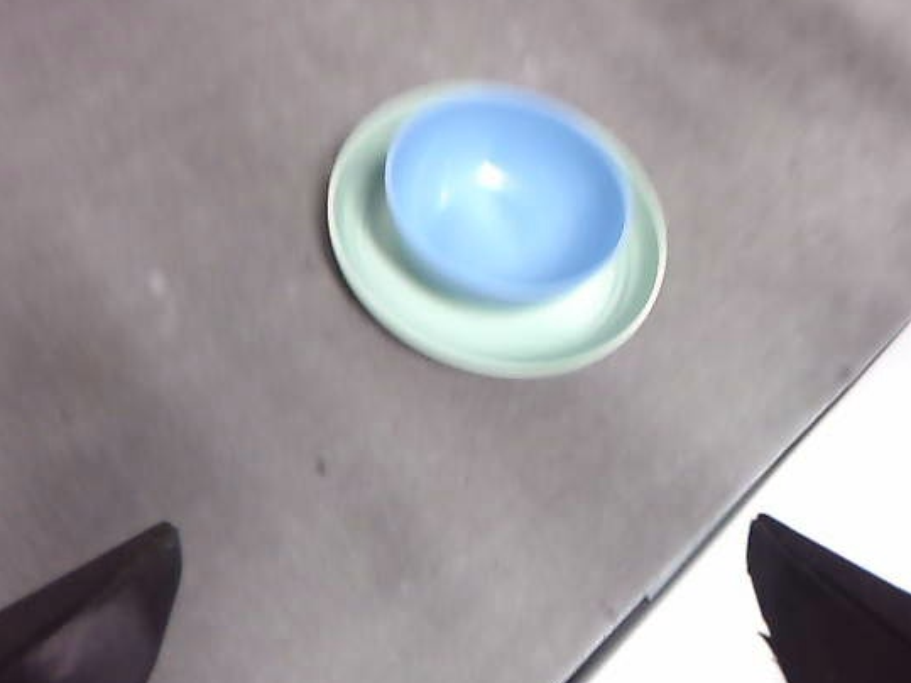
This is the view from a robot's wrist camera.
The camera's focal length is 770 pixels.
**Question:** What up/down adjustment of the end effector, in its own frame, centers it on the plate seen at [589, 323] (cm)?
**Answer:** 6.8 down

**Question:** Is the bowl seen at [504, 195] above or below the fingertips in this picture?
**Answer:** above

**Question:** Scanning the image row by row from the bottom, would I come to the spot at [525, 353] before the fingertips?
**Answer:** nope

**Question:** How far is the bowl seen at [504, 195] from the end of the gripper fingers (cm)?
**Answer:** 37.5

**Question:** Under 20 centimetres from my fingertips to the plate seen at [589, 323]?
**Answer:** nope

